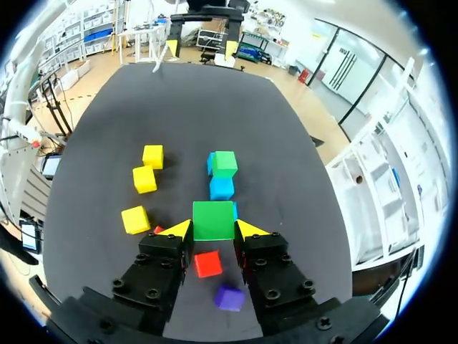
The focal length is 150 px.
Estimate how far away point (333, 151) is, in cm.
187.3
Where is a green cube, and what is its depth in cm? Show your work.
Position in the image: (213, 219)
Edges: (192, 221), (235, 220)
Span in the image = sqrt((235 - 192)**2 + (221 - 220)**2) = 43 px
Actual span ~ 3.3 cm
Distance = focal length * actual span / span in the image = 150 * 3.3 / 43 = 11.5 cm
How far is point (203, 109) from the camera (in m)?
0.358
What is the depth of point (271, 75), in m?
2.886
